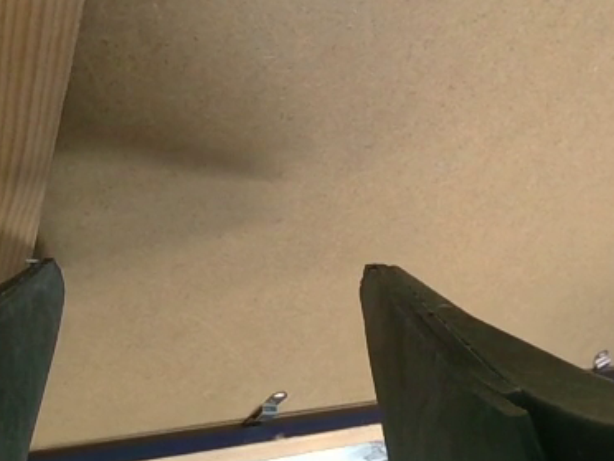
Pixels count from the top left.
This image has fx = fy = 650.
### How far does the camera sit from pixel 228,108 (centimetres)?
Pixel 228,108 sits about 14.9 cm away.

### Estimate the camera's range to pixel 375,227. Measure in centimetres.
Depth: 20.3 cm.

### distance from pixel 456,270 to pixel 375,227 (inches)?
Somewhere around 2.0 in.

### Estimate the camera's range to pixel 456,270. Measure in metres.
I'd estimate 0.240 m.

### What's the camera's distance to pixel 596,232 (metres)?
It's 0.265 m away.

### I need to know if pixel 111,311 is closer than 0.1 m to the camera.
no

